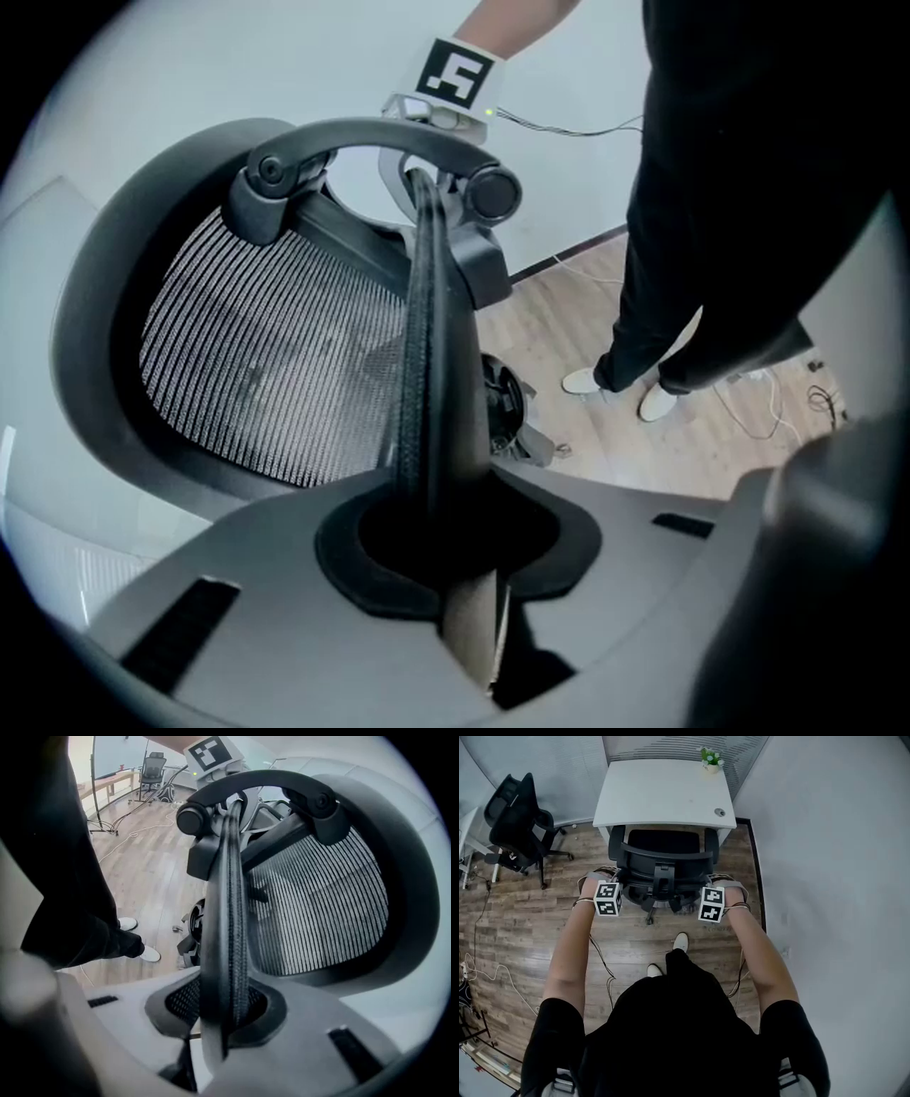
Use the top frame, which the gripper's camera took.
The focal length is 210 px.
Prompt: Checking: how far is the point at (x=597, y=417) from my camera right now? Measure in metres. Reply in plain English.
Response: The point at (x=597, y=417) sits 0.871 metres from the camera.

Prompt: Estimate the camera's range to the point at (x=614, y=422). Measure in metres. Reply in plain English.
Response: The camera is separated from the point at (x=614, y=422) by 0.821 metres.

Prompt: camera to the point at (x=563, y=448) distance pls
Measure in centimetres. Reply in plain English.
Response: Seen from the camera, the point at (x=563, y=448) lies at a depth of 86.1 centimetres.

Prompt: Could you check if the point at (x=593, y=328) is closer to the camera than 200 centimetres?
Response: yes

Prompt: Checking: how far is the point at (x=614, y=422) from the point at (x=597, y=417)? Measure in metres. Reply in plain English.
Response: In the real scene, the point at (x=614, y=422) and the point at (x=597, y=417) are separated by 0.089 metres, point to point.

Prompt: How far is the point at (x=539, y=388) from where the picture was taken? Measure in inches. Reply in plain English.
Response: Along the camera's viewing axis, the point at (x=539, y=388) is 41.5 inches out.

